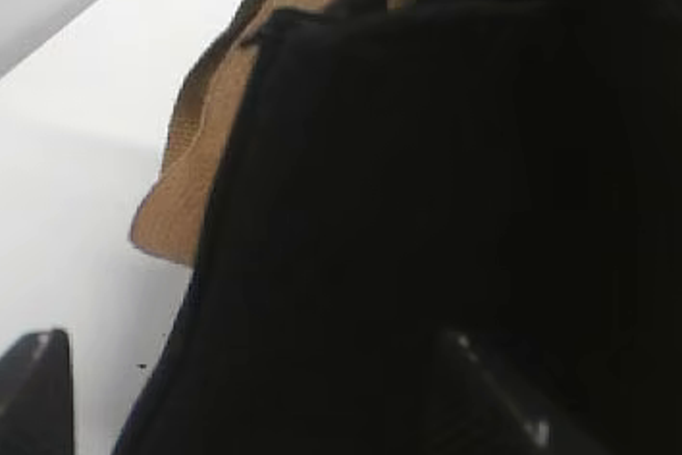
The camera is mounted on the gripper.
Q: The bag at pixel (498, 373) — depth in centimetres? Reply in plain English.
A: The depth is 10.6 centimetres.
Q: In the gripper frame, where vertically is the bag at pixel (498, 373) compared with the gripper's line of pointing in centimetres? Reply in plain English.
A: You need 1.2 centimetres up.
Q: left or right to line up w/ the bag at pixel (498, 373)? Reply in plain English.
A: Right!
